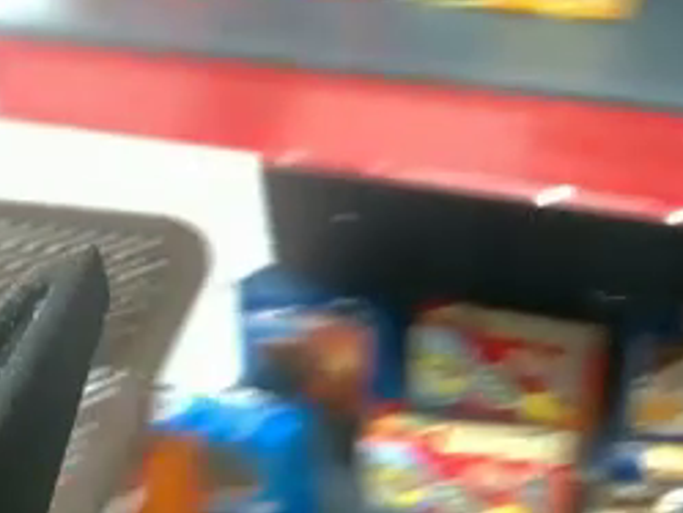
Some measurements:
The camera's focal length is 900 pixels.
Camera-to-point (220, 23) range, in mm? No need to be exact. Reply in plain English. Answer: Depth: 440 mm.
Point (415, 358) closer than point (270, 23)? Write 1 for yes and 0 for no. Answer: 0
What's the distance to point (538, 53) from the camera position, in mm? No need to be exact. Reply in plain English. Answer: Point (538, 53) sits about 405 mm away.
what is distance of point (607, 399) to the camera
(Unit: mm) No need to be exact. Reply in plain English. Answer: The depth is 704 mm.
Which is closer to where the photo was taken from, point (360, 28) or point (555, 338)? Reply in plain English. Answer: Point (360, 28) is nearer.
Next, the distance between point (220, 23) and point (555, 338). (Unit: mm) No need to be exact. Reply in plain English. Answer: It comes to 367 mm.
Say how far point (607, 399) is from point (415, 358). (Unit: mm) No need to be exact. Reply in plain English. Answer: It's about 156 mm.
